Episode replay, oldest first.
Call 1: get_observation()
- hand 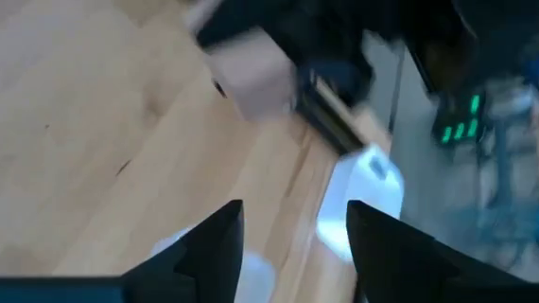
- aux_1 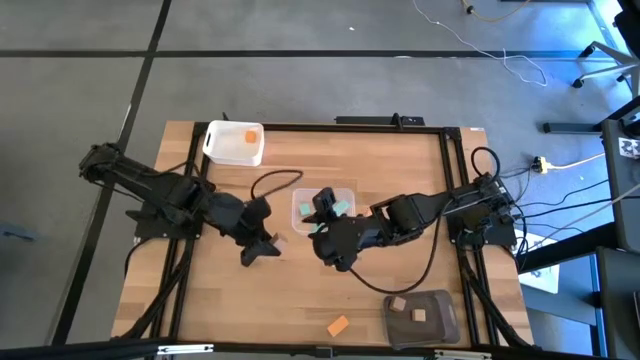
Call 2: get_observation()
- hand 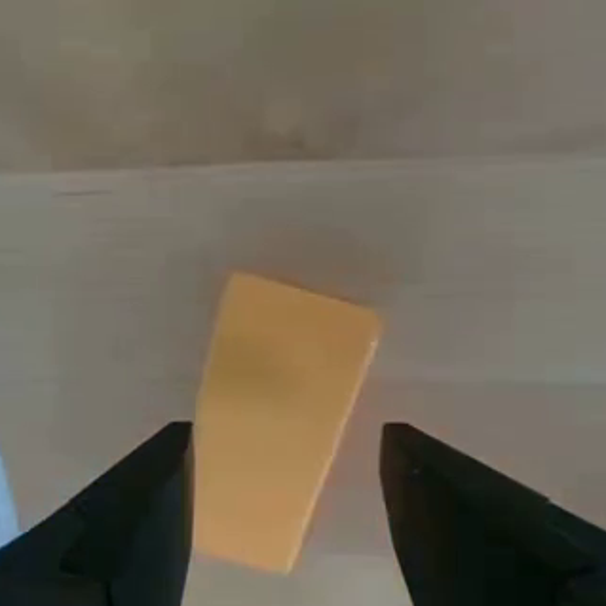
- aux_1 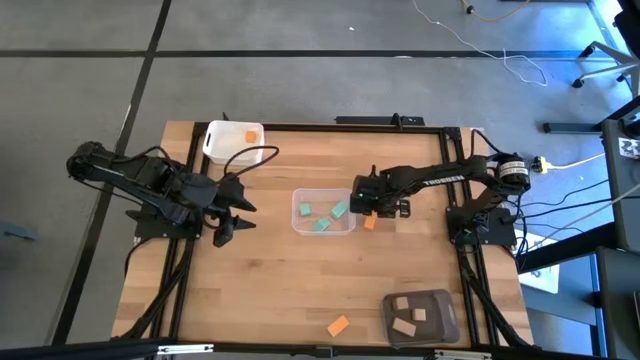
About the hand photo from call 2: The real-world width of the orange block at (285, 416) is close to 1.2 inches.
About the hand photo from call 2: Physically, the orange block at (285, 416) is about 2.3 inches in length.
